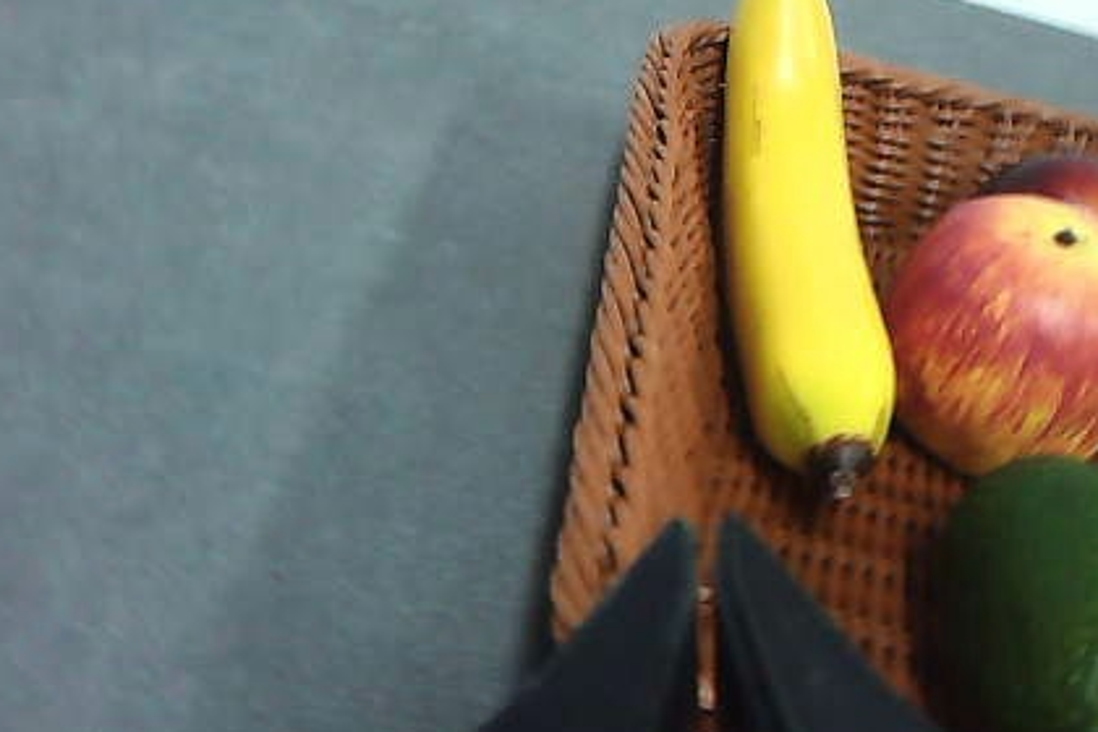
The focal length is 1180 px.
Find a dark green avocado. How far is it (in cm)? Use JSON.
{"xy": [1086, 623], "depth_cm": 22.3}
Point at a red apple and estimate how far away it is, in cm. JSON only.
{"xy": [1026, 325], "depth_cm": 29.3}
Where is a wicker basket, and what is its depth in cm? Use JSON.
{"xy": [639, 296], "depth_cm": 26.3}
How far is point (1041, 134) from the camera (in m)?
0.415
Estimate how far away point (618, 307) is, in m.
0.257
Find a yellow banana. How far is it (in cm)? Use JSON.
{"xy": [798, 218], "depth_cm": 32.6}
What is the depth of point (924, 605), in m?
0.284
